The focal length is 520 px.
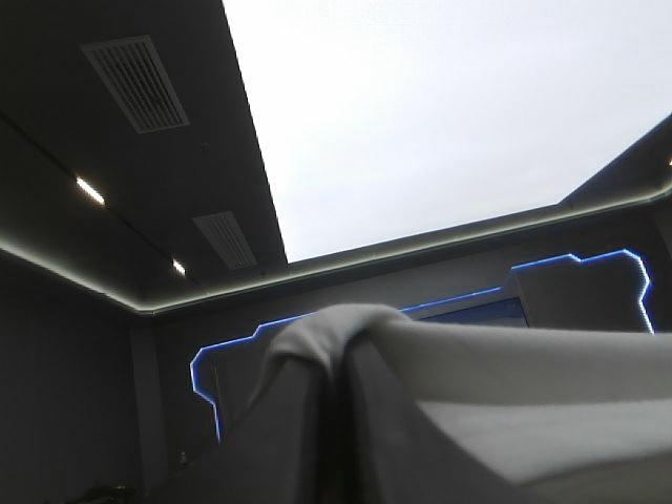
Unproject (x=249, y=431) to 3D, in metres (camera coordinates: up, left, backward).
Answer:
(-0.030, 0.012, -0.075)

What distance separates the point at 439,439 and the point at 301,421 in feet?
0.066

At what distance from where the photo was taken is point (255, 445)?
0.234 feet

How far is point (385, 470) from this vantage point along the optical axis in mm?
65

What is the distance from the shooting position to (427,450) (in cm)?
7.0

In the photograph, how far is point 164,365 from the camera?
135.45 inches

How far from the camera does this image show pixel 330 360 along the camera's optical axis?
0.334 ft

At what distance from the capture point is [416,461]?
0.068m

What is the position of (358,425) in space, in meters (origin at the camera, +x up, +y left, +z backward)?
(-0.030, -0.004, -0.079)

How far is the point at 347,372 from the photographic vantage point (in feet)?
0.317

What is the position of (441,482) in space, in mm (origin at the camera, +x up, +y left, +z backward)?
(-31, -13, -62)

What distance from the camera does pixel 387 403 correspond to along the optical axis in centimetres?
8.3

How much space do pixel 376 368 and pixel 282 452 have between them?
0.029m

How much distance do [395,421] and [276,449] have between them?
0.019 meters

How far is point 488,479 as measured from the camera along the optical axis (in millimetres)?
63
